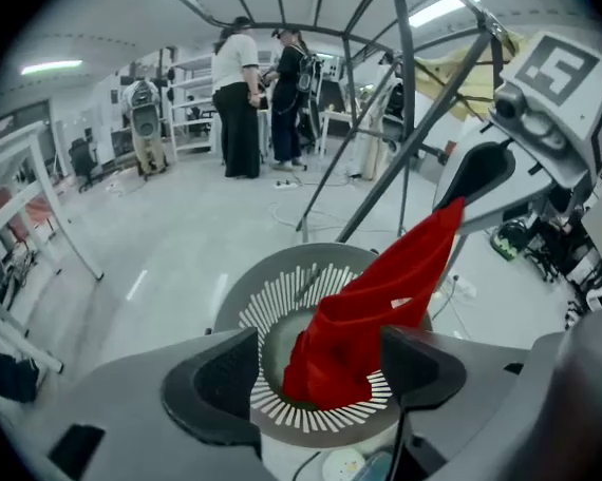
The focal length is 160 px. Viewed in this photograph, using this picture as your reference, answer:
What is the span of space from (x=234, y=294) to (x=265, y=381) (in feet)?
0.80

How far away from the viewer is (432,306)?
510mm

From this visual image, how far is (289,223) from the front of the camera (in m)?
0.95

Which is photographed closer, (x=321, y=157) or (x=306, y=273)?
(x=306, y=273)

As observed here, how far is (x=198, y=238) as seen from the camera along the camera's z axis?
2.611ft

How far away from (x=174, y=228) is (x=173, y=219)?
0.397ft

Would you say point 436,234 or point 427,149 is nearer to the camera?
point 436,234

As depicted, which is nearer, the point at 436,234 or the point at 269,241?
the point at 436,234

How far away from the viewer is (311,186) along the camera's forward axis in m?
1.48

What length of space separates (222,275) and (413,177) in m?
3.57

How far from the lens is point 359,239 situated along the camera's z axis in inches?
33.34

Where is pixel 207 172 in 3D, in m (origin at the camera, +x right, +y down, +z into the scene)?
(-1.130, -0.819, 1.751)

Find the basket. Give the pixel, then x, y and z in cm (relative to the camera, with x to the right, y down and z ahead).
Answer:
[280,297], at (-5.4, 14.5, 39.0)

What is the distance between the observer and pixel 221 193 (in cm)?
125.3

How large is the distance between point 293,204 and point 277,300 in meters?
0.87

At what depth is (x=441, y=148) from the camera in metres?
2.69

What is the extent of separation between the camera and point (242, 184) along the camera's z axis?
1.43 meters

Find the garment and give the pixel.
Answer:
(370, 307)

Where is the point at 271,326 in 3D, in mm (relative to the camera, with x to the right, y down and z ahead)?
(-87, 245, 423)
